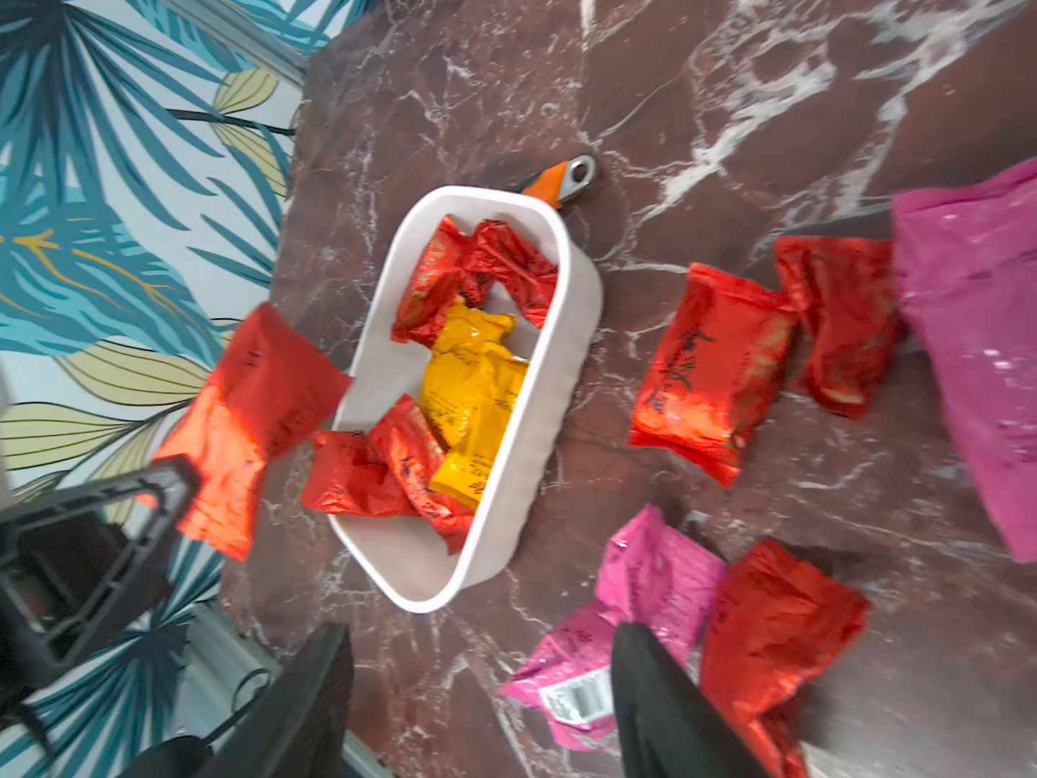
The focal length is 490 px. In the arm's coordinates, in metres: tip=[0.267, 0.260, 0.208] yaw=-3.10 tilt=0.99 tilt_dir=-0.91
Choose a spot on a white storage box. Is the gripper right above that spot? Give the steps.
White storage box: at (579, 334)
Going straight down, the gripper lands at: (736, 580)
Error right in the image ≈ -0.067 m
Error up in the image ≈ 0.124 m
Image right, in the arm's axes = (cos(yaw), sin(yaw)) = (cos(-3.10), sin(-3.10)) = (-0.999, -0.042)
Image up, in the arm's axes = (-sin(yaw), cos(yaw)) = (0.042, -0.999)
Move = error right * image right + error up * image up = -0.067 * (-0.999, -0.042) + 0.124 * (0.042, -0.999) = (0.072, -0.121) m
Goal = tip + move = (0.267, 0.260) + (0.072, -0.121) = (0.339, 0.139) m
Length of the move = sqrt(0.072^2 + (-0.121)^2) = 0.141 m
Lined up (within 0.02 m)? 0.141 >= 0.02, so no
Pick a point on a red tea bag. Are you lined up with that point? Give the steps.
Red tea bag: at (254, 415)
Going straight down, the gripper lands at: (736, 580)
Error right in the image ≈ -0.130 m
Error up in the image ≈ 0.061 m
Image right, in the arm's axes = (cos(yaw), sin(yaw)) = (cos(-3.10), sin(-3.10)) = (-0.999, -0.042)
Image up, in the arm's axes = (-sin(yaw), cos(yaw)) = (0.042, -0.999)
Move = error right * image right + error up * image up = -0.130 * (-0.999, -0.042) + 0.061 * (0.042, -0.999) = (0.132, -0.055) m
Goal = tip + move = (0.267, 0.260) + (0.132, -0.055) = (0.399, 0.205) m
Length of the move = sqrt(0.132^2 + (-0.055)^2) = 0.143 m
Lined up (within 0.02 m)? 0.143 >= 0.02, so no
